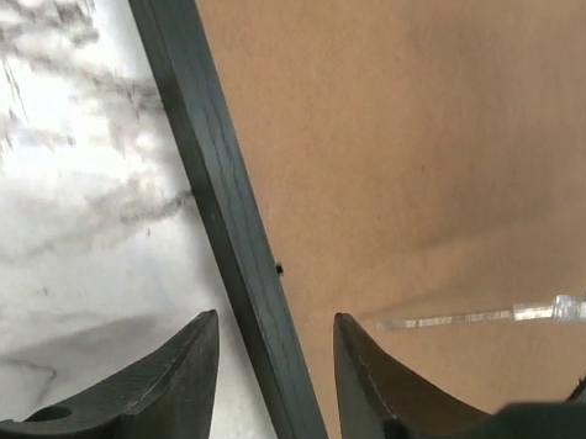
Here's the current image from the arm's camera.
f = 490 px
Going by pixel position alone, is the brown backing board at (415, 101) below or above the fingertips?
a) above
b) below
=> a) above
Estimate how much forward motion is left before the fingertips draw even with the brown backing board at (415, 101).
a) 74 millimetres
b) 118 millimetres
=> b) 118 millimetres
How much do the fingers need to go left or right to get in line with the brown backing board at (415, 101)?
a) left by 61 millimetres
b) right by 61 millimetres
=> b) right by 61 millimetres
